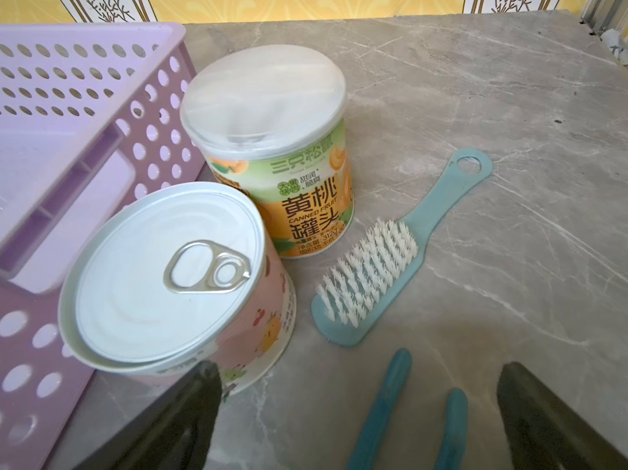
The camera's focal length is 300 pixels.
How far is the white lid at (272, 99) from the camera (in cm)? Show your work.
True size ≈ 7.8 cm
Edge pixels: (182, 122), (345, 81)
Size in pixels = √((345 - 182)² + (122 - 81)²) = 168 px
Distance = focal length · true size / size in pixels = 300 · 7.8 / 168 = 13.9 cm
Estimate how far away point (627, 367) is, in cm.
14.6
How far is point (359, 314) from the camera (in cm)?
15.6
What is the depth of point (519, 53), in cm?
32.9
